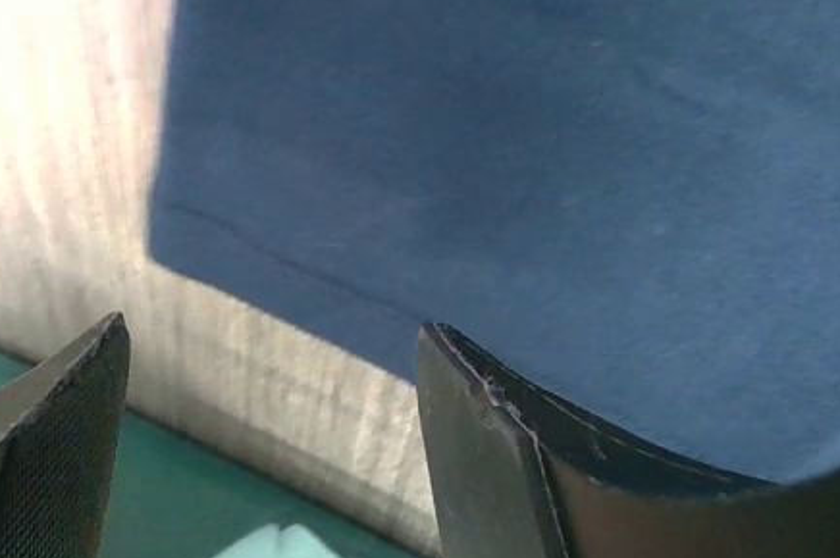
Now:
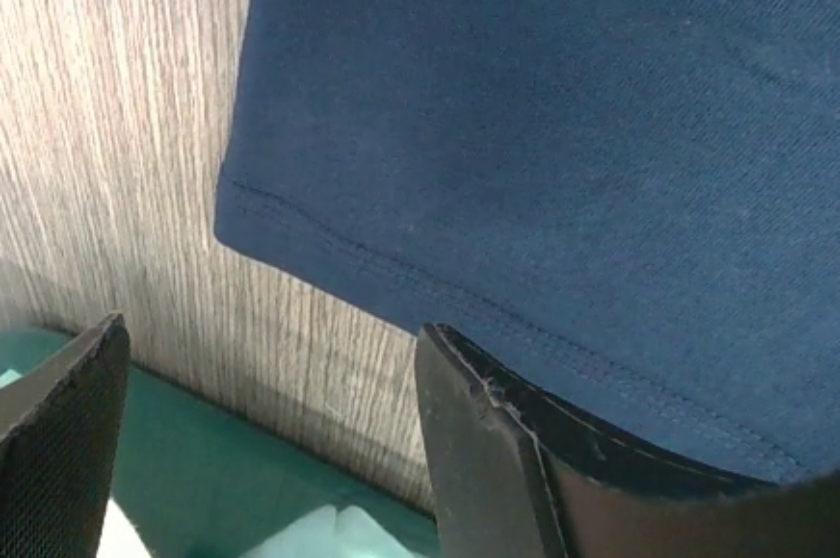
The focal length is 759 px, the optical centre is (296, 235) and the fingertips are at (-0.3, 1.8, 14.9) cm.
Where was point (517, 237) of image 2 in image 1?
[446, 254]
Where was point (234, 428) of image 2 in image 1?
[176, 447]
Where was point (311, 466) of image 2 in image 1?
[253, 484]
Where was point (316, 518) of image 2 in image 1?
[259, 537]
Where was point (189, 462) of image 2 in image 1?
[129, 484]
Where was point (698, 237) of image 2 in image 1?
[618, 254]
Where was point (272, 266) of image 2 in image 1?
[208, 284]
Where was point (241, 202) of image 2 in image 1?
[174, 221]
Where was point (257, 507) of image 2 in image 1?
[198, 527]
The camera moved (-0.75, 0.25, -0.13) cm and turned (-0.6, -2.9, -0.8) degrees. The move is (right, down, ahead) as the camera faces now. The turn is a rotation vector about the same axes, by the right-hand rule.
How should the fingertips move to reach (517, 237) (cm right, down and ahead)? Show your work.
Match in image 1: (446, 254)
Lens distortion: small
Corrected for the turn = (446, 254) rotated by (0.6, 2.9, 0.8) degrees = (486, 249)
Disparity in x = 486 - 517 = -31 px
Pixels from centre = 486 - 296 = 190 px
Depth = (focal length × move right - pixels from centre × move ahead) / disparity = (759 × (-0.75) - 190 × (-0.13)) / (-31) = (-569.25 - (-24.7)) / (-31) = -544.55 / (-31) = 17.6 cm
Right of the camera = (x - centre x) × depth / focal length = (517 - 296) × 17.6 / 759 = 5.1 cm
Down from the camera = (y - centre y) × depth / focal length = (237 - 235) × 17.6 / 759 = 0.0 cm
Offset = (right, down, depth) - fingertips = (5.1, 0.0, 17.6) - (-0.3, 1.8, 14.9) = (5.4, -1.8, 2.7) cm
Between the fingers? no
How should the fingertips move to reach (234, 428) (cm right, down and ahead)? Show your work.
Match in image 1: (176, 447)
Lens distortion: small
Corrected for the turn = (176, 447) rotated by (0.6, 2.9, 0.8) degrees = (213, 436)
Disparity in x = 213 - 234 = -21 px
Pixels from centre = 213 - 296 = -83 px
Depth = (focal length × move right - pixels from centre × move ahead) / disparity = (759 × (-0.75) - (-83) × (-0.13)) / (-21) = (-569.25 - 10.79) / (-21) = -580.04 / (-21) = 27.6 cm
Right of the camera = (x - centre x) × depth / focal length = (234 - 296) × 27.6 / 759 = -2.3 cm
Down from the camera = (y - centre y) × depth / focal length = (428 - 235) × 27.6 / 759 = 7.0 cm
Offset = (right, down, depth) - fingertips = (-2.3, 7.0, 27.6) - (-0.3, 1.8, 14.9) = (-2.0, 5.2, 12.7) cm
Between the fingers? no
